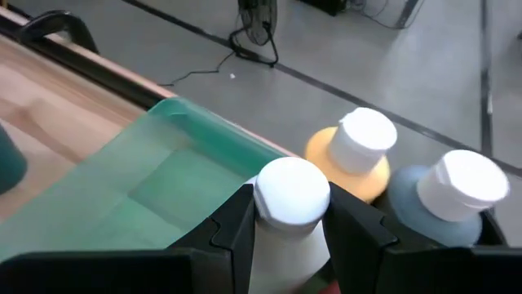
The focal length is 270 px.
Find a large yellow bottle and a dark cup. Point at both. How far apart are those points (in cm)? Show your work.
Large yellow bottle: at (347, 148), depth ≈ 12.8 cm
Dark cup: at (13, 162), depth ≈ 24.3 cm
Offset in the image plane ≈ 27.4 cm
Depth offset = 24.3 − 12.8 = 11.5 cm
Total distance = √(offset in the image plane² + depth offset²) = √(27.4² + 11.5²) = 29.7 cm
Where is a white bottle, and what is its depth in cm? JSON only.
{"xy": [290, 184], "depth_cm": 9.3}
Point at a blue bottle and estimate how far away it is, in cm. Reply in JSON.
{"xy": [437, 196], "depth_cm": 12.1}
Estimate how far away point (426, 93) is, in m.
1.926
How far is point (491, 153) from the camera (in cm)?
163.1
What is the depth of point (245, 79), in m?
1.713
